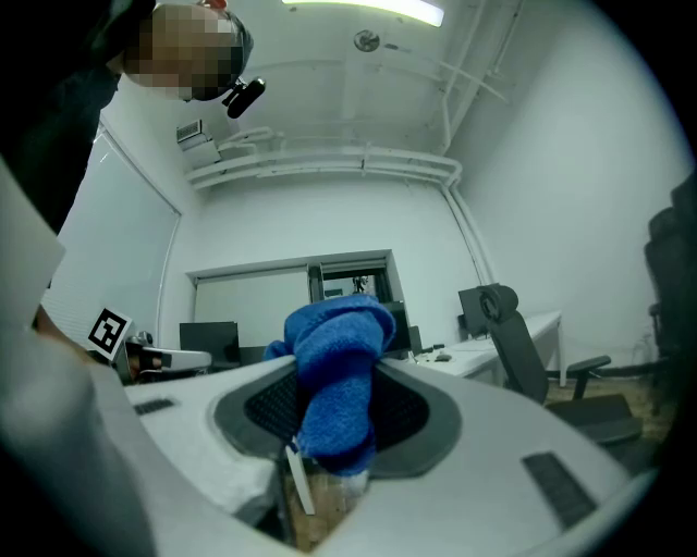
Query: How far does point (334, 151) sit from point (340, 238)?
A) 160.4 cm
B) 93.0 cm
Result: B
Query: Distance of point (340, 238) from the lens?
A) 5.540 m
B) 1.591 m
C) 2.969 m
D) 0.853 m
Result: B
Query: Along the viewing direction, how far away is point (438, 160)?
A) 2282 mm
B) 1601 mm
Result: B
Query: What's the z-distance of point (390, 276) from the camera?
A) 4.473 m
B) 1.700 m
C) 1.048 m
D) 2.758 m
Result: B
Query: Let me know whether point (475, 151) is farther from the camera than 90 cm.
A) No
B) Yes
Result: B
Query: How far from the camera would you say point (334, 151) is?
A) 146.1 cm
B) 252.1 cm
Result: A
